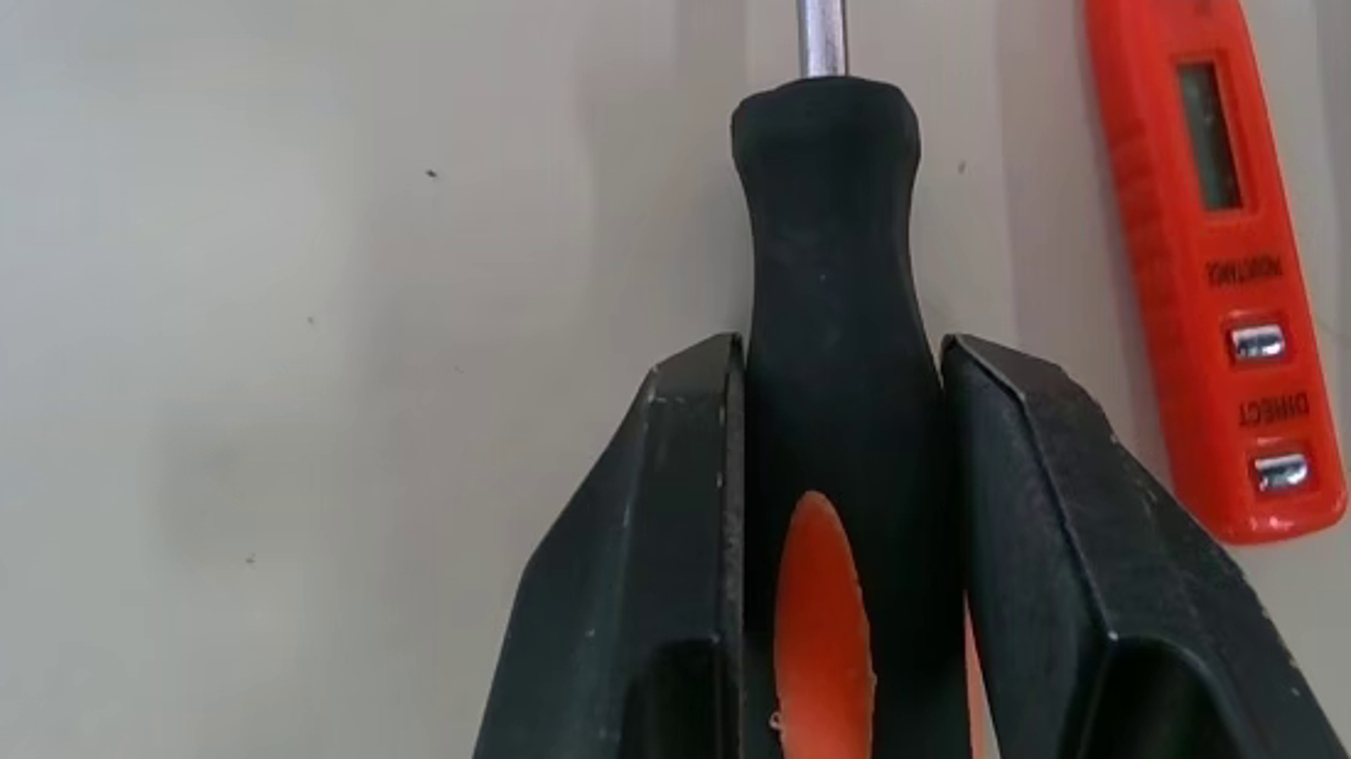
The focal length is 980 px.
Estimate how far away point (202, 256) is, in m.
0.10
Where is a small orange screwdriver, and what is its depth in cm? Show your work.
Location: (1197, 143)
Edges: (1108, 146), (1269, 114)
Span in the image = sqrt((1269 - 1108)**2 + (146 - 114)**2) = 164 px
Actual span ~ 1.7 cm
Depth = focal length * actual span / span in the image = 980 * 1.7 / 164 = 10.2 cm
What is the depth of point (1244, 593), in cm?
6.5
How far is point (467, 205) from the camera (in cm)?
10.4
